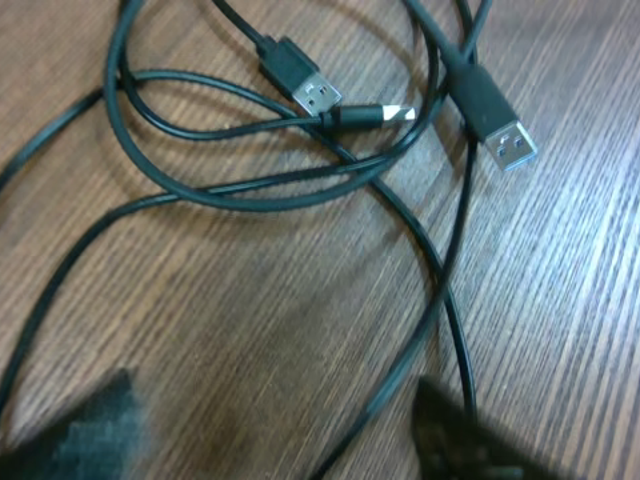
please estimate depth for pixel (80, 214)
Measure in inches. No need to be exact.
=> 5
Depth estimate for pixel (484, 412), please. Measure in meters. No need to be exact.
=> 0.14
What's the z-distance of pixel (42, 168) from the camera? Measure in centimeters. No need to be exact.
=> 13
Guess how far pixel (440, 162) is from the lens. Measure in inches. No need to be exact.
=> 6
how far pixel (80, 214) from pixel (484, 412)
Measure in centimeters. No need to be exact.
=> 14
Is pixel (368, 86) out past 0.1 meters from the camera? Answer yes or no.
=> Yes
